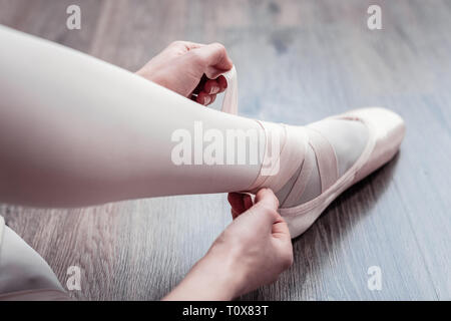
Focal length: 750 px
<question>In this picture, how far from the camera is the pink satin pointe shoe seen at (321, 158), in inches? Roughly is fine. Answer in a sentence.</question>
<answer>Looking through the camera, the pink satin pointe shoe seen at (321, 158) is about 39 in away.</answer>
